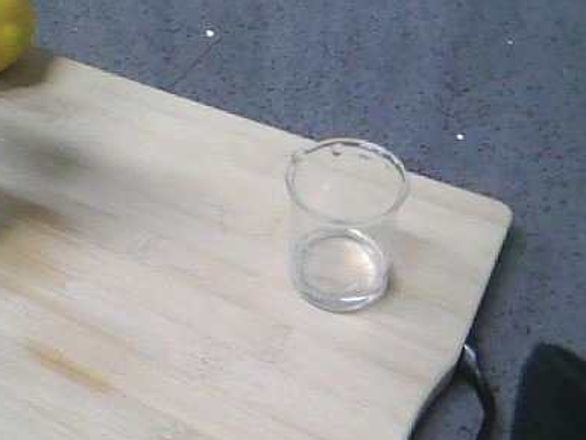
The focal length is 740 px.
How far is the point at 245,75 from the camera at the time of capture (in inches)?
18.60

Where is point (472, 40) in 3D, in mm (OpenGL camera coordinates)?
(121, 122, -508)

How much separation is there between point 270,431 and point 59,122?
216 millimetres

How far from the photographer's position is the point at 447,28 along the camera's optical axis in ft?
1.699

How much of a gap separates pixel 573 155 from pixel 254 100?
7.35 inches

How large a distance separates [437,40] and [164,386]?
0.320m

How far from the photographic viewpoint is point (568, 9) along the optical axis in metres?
0.538

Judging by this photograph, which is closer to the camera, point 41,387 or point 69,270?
point 41,387

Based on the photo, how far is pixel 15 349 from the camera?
0.994ft

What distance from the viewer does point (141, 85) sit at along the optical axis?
0.429m

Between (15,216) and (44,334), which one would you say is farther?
(15,216)

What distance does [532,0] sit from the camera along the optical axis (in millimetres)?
545

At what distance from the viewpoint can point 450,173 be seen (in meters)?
0.416

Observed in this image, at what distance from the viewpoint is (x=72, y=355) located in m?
0.302

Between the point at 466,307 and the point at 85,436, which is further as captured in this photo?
the point at 466,307

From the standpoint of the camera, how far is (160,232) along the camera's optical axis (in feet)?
1.153

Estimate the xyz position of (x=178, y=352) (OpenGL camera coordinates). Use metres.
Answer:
(-0.047, -0.055, -0.306)

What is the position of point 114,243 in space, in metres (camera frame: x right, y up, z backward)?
(-0.084, -0.011, -0.345)

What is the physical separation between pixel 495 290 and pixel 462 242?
0.028 m

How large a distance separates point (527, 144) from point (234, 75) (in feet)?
0.598

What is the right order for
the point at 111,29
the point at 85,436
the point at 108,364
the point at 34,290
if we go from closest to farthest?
the point at 85,436 → the point at 108,364 → the point at 34,290 → the point at 111,29

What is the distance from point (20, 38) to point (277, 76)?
0.515ft

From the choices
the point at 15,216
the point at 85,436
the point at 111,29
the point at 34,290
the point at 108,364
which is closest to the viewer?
the point at 85,436
